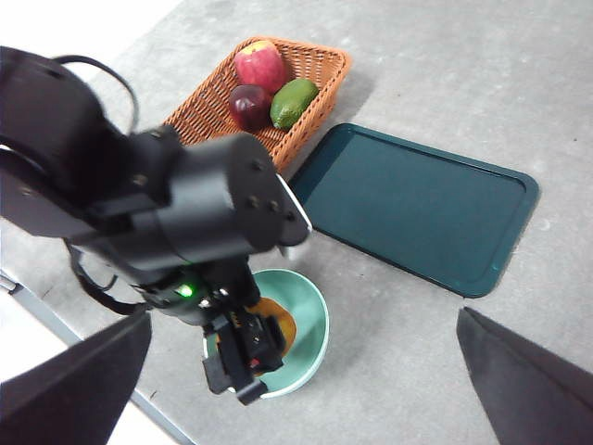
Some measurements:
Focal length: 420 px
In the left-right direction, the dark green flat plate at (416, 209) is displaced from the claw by 12.8 cm to the right.
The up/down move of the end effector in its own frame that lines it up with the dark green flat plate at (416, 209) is 8.7 cm down.
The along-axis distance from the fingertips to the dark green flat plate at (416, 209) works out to 34.3 cm.
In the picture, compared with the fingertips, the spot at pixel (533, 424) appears lower.
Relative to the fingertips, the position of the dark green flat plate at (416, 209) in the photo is higher.
